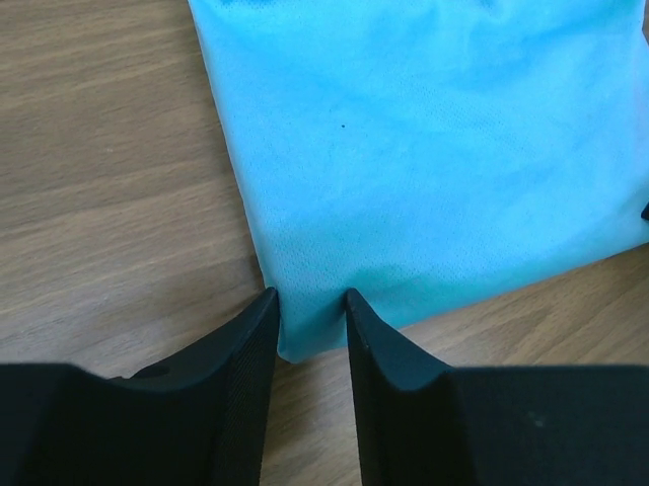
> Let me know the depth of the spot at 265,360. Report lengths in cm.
The camera is 10.8 cm from the spot at 265,360.
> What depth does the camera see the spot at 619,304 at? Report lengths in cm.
It's 21.5 cm away.
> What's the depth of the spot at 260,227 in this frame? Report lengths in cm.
I'd estimate 14.6 cm.
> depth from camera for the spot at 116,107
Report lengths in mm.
It's 156 mm away.
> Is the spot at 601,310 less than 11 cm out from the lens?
no
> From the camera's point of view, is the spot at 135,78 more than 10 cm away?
yes
